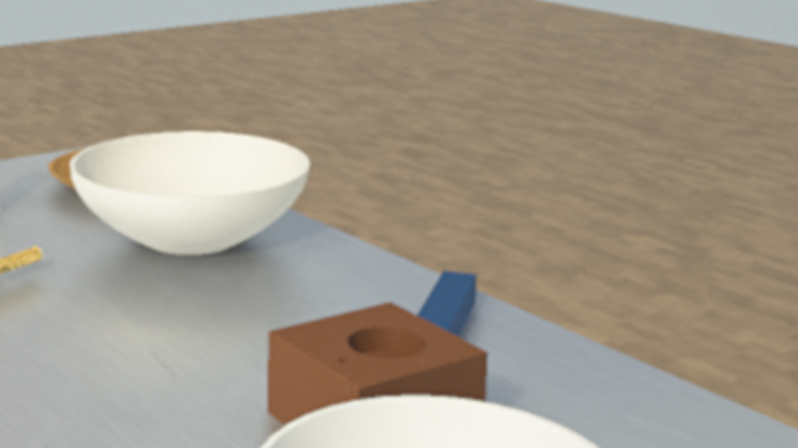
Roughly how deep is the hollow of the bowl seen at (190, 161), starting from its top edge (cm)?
5.3 centimetres

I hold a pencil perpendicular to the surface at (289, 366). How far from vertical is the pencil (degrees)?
90 deg

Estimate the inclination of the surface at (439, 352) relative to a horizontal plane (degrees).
1 deg

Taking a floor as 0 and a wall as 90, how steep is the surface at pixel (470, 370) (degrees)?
90 deg

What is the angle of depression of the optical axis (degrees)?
18 deg

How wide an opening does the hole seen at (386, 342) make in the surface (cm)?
3.9 centimetres

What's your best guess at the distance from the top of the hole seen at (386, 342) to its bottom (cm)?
1.3 centimetres

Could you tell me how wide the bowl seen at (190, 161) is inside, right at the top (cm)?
16.3 centimetres

